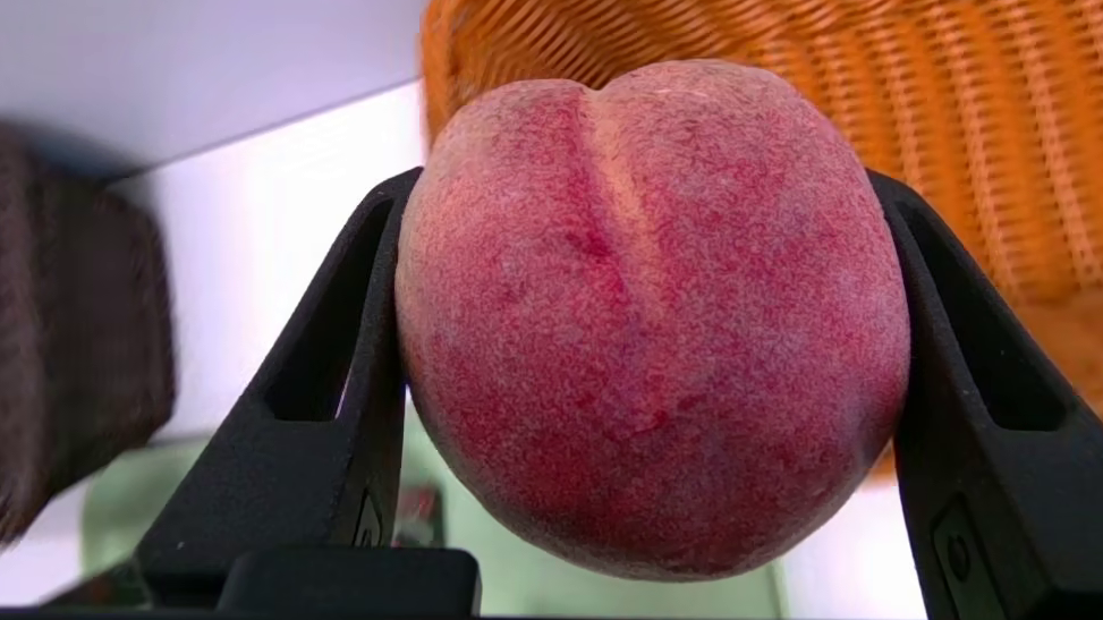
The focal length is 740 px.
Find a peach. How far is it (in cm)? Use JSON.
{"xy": [652, 300], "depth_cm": 7.9}
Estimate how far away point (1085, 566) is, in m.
0.063
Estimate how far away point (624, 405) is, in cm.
7.7
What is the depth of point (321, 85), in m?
0.377
